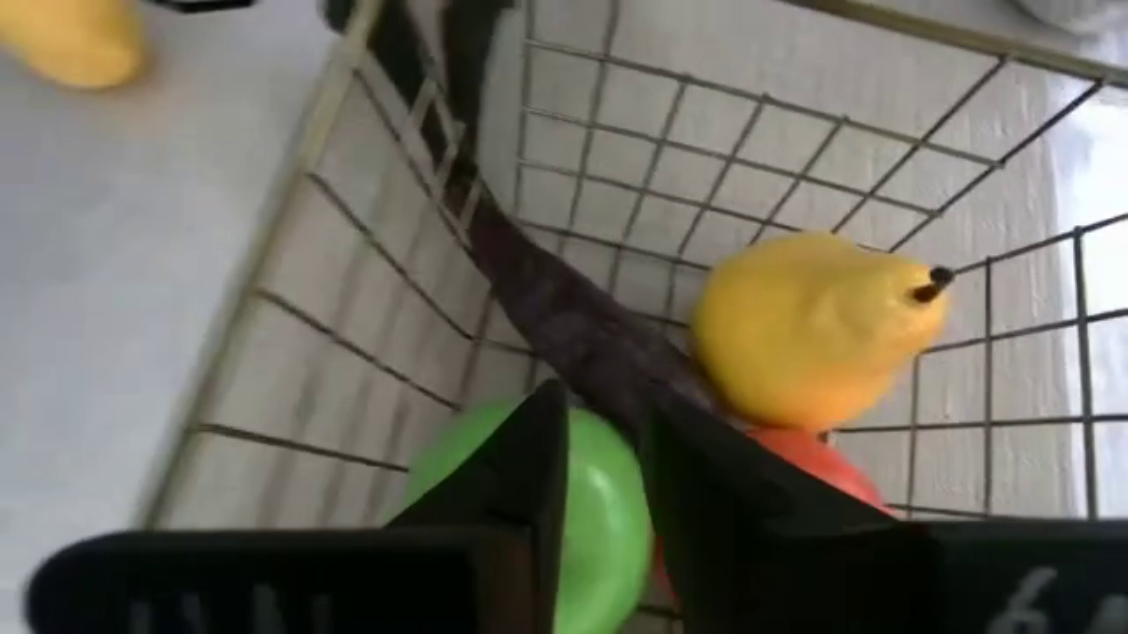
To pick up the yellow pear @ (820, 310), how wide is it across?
6.3 cm

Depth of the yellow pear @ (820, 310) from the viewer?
16.2 cm

